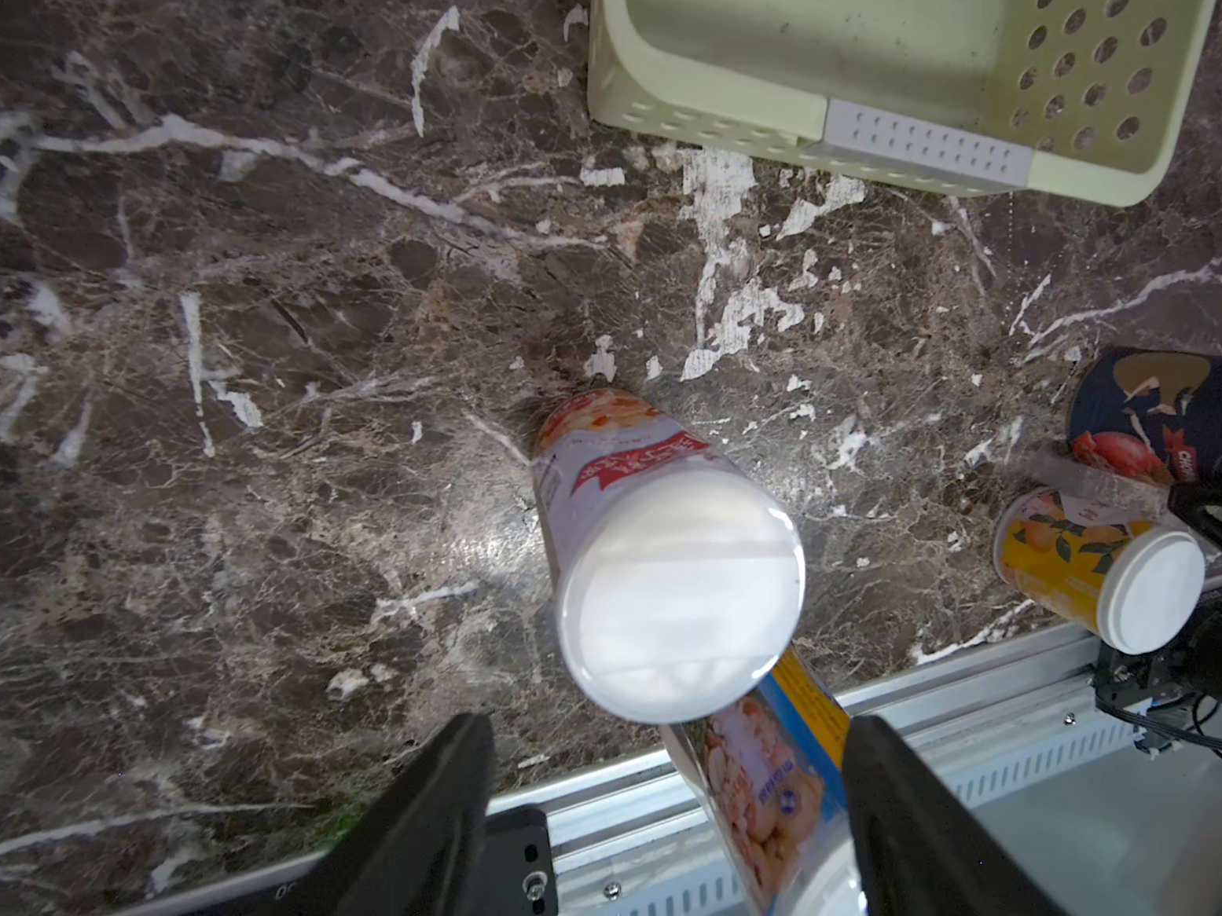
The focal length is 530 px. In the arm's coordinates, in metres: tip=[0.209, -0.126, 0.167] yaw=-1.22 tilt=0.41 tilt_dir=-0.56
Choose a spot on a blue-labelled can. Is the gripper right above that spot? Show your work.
Blue-labelled can: pixel (1174, 416)
Where the gripper would land: (620, 636)
Offset right in the picture ~ 0.319 m
Offset up in the picture ~ 0.021 m
Picture right, in the arm's axes = (cos(yaw), sin(yaw)) = (cos(-1.22), sin(-1.22)) = (0.344, -0.939)
Picture up, in the arm's axes = (-sin(yaw), cos(yaw)) = (0.939, 0.344)
Move = offset right * picture right + offset up * picture up = 0.319 * (0.344, -0.939) + 0.021 * (0.939, 0.344) = (0.129, -0.292) m
New position = tip + move = (0.209, -0.126) + (0.129, -0.292) = (0.338, -0.418) m
Length of the move = sqrt(0.129**2 + (-0.292)**2) = 0.319 m
Lined up (within 0.02 m)? 0.319 >= 0.02, so no
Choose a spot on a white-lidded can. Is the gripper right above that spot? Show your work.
White-lidded can: pixel (677, 557)
Where the gripper would land: (620, 636)
Offset right in the picture ~ 0.015 m
Offset up in the picture ~ 0.017 m
Picture right, in the arm's axes = (cos(yaw), sin(yaw)) = (cos(-1.22), sin(-1.22)) = (0.344, -0.939)
Picture up, in the arm's axes = (-sin(yaw), cos(yaw)) = (0.939, 0.344)
Move = offset right * picture right + offset up * picture up = 0.015 * (0.344, -0.939) + 0.017 * (0.939, 0.344) = (0.021, -0.008) m
New position = tip + move = (0.209, -0.126) + (0.021, -0.008) = (0.230, -0.134) m
Length of the move = sqrt(0.021**2 + (-0.008)**2) = 0.022 m
Lined up (within 0.02 m)? 0.022 >= 0.02, so no
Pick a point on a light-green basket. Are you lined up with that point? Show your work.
Light-green basket: pixel (944, 82)
Where the gripper would land: (620, 636)
Offset right in the picture ~ 0.187 m
Offset up in the picture ~ 0.170 m
Picture right, in the arm's axes = (cos(yaw), sin(yaw)) = (cos(-1.22), sin(-1.22)) = (0.344, -0.939)
Picture up, in the arm's axes = (-sin(yaw), cos(yaw)) = (0.939, 0.344)
Move = offset right * picture right + offset up * picture up = 0.187 * (0.344, -0.939) + 0.170 * (0.939, 0.344) = (0.224, -0.117) m
New position = tip + move = (0.209, -0.126) + (0.224, -0.117) = (0.433, -0.243) m
Length of the move = sqrt(0.224**2 + (-0.117)**2) = 0.253 m
Lined up (within 0.02 m)? 0.253 >= 0.02, so no
